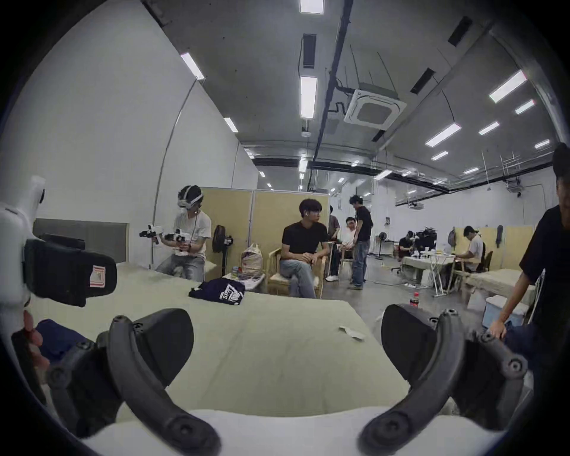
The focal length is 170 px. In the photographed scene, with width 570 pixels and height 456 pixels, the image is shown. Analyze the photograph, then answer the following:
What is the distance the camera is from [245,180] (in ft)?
16.711

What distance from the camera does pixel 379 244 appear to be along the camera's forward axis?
22.648 ft

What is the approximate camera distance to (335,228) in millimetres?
3868

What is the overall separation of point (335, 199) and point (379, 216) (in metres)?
2.310

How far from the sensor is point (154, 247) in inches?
63.72

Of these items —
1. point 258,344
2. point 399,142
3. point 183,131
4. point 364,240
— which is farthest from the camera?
point 399,142

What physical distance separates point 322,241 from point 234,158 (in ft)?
10.889

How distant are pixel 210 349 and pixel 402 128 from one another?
6.161m

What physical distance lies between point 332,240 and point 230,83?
5.504m

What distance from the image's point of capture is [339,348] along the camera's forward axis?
1.792 ft

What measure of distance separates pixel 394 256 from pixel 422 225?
257.0 centimetres

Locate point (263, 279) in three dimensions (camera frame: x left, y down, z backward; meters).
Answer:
(0.260, 0.629, -1.988)

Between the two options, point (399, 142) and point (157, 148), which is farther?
point (399, 142)

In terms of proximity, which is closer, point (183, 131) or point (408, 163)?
point (183, 131)

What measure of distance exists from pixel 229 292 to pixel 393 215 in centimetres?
841.1

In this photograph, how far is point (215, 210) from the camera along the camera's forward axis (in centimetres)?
216.7

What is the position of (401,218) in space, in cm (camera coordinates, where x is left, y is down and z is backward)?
(-577.2, -45.8, -707.6)

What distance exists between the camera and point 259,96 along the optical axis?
4.457 metres

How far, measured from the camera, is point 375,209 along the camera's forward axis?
23.733 ft

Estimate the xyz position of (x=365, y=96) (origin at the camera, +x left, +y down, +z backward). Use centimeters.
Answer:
(-142.0, -231.5, -216.3)

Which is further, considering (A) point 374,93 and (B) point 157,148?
(A) point 374,93

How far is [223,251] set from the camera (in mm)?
2039

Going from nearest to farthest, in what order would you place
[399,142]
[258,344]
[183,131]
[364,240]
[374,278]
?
[258,344] → [183,131] → [364,240] → [374,278] → [399,142]
